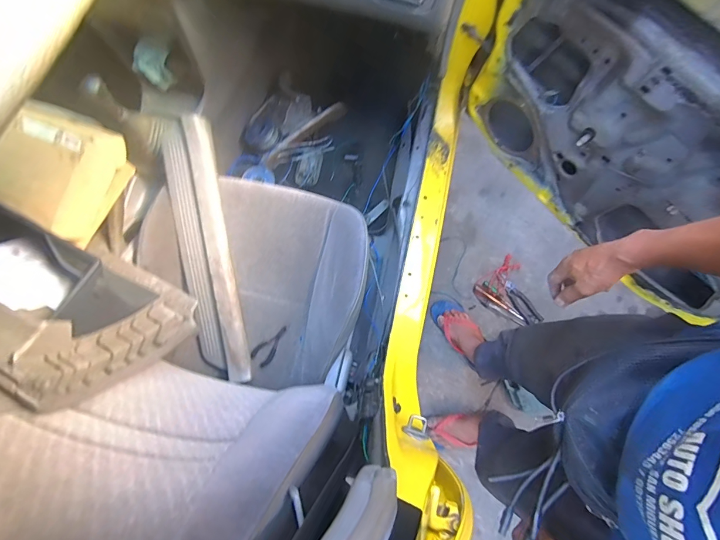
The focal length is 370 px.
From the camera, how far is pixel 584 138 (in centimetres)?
77.2

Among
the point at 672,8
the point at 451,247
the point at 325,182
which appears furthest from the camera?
the point at 451,247

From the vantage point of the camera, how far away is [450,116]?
1056 mm

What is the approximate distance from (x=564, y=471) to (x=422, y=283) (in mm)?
593

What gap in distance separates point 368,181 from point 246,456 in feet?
2.82

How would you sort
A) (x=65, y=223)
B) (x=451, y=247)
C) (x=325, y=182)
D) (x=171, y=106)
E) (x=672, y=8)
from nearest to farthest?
(x=672, y=8)
(x=65, y=223)
(x=171, y=106)
(x=325, y=182)
(x=451, y=247)

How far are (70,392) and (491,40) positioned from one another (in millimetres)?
1059

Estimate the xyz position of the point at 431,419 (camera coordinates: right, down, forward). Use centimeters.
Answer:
(22.7, 47.4, 118.3)

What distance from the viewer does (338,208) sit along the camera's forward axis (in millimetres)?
871

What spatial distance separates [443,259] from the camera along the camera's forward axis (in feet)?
4.20

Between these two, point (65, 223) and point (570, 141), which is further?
point (570, 141)

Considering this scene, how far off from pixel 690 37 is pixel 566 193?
42.3cm

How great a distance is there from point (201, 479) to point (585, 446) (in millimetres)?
450

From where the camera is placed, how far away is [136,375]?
0.68m

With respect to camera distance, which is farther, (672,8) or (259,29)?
(259,29)

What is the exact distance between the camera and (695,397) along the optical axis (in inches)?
13.13

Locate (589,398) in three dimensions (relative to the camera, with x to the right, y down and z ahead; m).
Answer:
(0.269, 0.150, 0.439)

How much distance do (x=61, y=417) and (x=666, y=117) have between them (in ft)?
3.46

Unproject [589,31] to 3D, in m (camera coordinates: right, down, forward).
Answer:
(0.406, -0.422, 0.661)

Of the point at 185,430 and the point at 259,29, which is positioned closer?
the point at 185,430

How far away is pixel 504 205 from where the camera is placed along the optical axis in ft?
4.45

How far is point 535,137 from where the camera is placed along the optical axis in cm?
89.0

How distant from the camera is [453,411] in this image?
119.5cm
